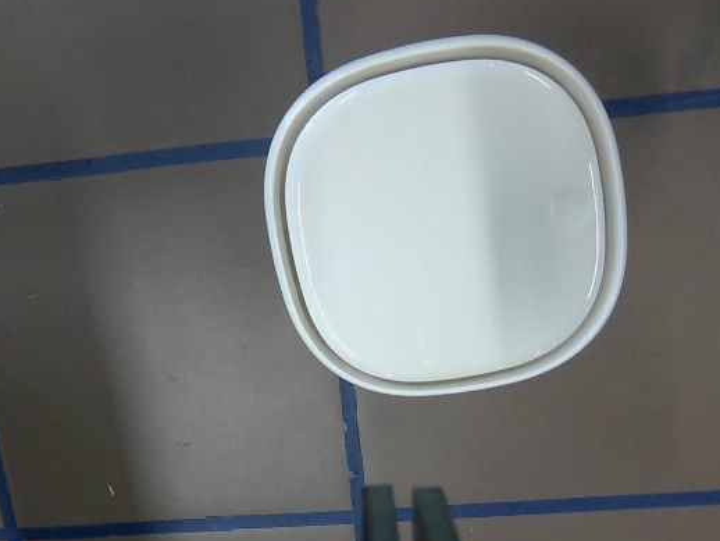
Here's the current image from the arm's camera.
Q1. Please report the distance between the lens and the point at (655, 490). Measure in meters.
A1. 0.392 meters.

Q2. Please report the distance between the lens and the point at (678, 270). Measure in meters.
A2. 0.365 meters.

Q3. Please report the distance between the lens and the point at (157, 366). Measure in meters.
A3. 0.398 meters.

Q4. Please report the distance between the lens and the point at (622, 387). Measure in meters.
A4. 0.381 meters.

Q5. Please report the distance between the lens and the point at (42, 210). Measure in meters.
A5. 0.382 meters.

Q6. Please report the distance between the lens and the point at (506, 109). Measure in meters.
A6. 0.222 meters.

